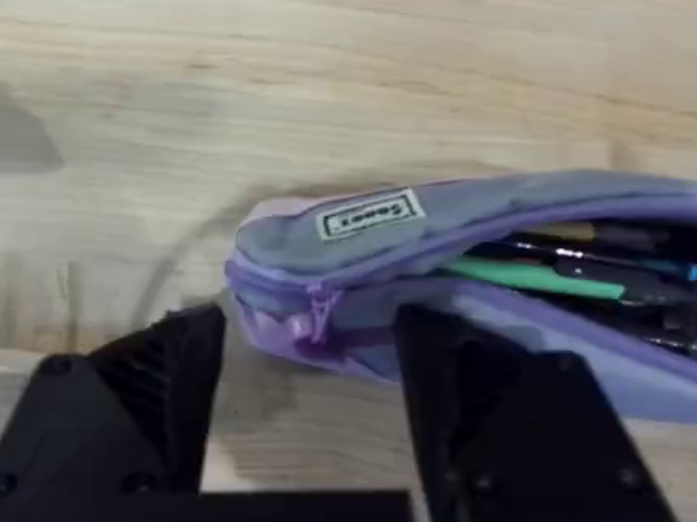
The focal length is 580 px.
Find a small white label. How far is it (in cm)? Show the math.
Position in the image: (349, 220)
Endpoints: (317, 228), (417, 202)
Span in pixels = sqrt((417 - 317)^2 + (228 - 202)^2) = 103 px
Actual span ≈ 3.9 cm
Distance = focal length * actual span / span in pixels = 580 * 3.9 / 103 = 22.0 cm
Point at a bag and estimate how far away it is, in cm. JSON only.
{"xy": [338, 257], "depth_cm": 20.8}
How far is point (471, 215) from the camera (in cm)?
21.2
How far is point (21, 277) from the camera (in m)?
0.281
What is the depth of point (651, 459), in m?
0.277
